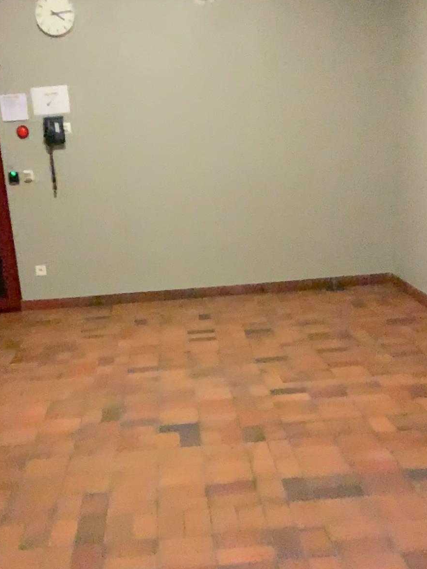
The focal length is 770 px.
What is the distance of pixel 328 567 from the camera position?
2490 millimetres

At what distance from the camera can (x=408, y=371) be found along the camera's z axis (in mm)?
4397

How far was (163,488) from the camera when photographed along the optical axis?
3.15 m

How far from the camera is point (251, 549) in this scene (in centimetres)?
263

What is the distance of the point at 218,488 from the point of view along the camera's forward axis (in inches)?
123

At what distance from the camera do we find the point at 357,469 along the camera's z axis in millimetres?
3202

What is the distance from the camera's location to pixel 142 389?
437 cm

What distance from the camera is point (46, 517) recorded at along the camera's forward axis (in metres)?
2.94
